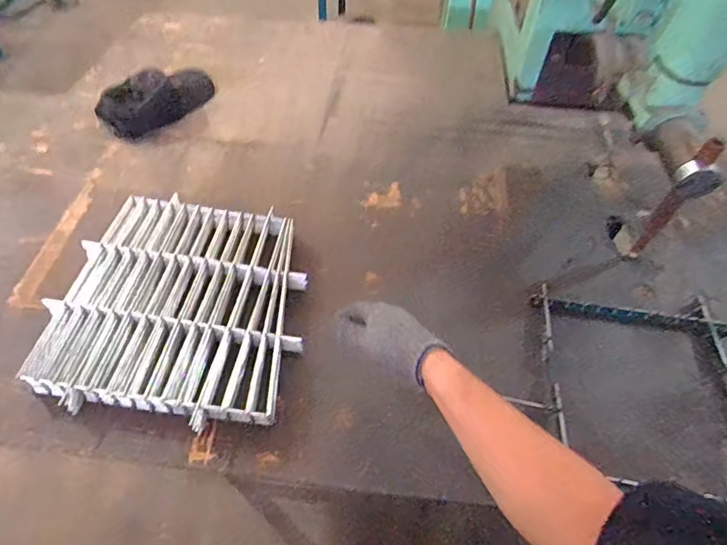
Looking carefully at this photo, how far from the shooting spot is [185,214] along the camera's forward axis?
2.764ft

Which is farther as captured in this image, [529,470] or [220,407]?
[220,407]

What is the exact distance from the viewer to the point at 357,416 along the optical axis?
0.69 metres

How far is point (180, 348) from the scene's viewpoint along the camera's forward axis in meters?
0.69

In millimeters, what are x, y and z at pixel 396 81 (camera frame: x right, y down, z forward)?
(80, -460, 1131)

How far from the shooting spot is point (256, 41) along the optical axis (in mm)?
1249

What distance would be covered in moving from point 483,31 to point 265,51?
63.9 centimetres

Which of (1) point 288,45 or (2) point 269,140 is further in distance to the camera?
(1) point 288,45

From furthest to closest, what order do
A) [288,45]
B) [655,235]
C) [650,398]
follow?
[288,45]
[655,235]
[650,398]

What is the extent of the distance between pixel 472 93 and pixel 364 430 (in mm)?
885

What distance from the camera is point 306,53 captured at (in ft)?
4.05

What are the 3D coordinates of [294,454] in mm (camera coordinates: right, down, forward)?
(-94, 246, 658)

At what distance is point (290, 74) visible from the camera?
1193 mm

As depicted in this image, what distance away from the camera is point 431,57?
4.016ft

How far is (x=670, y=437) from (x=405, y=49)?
1.04 m

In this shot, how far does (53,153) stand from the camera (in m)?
0.96

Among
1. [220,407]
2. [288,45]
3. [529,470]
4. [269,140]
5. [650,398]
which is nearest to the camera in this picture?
[529,470]

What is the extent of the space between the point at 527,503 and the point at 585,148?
85.3 centimetres

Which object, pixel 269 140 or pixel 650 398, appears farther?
pixel 269 140

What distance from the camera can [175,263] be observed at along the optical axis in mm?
778

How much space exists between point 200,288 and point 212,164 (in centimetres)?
33.4

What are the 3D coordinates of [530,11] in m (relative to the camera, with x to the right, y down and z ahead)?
(0.377, -0.589, 1.058)

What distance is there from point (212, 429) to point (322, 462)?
0.509ft
